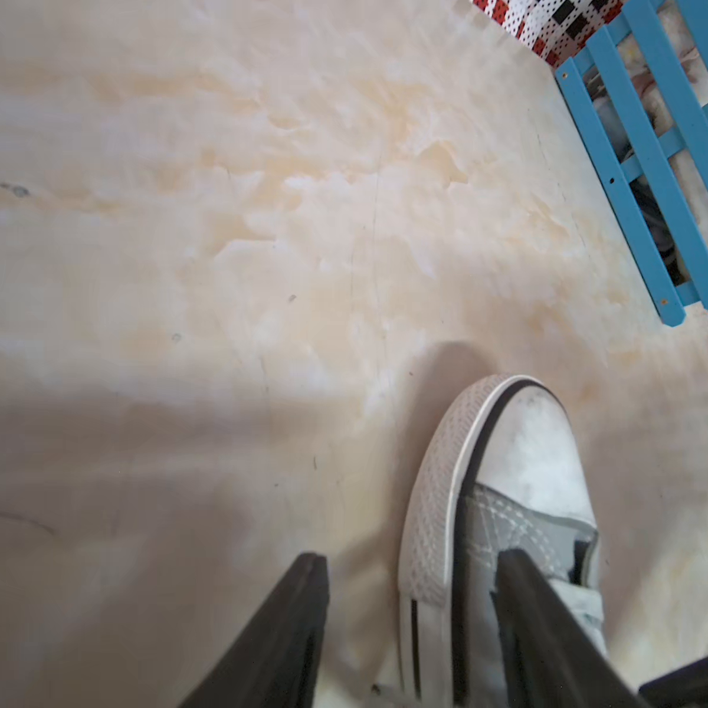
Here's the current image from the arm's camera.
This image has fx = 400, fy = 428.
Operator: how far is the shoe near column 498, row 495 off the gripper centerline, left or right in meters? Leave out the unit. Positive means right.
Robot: 0.030
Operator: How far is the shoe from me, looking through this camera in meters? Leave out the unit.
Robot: 0.132
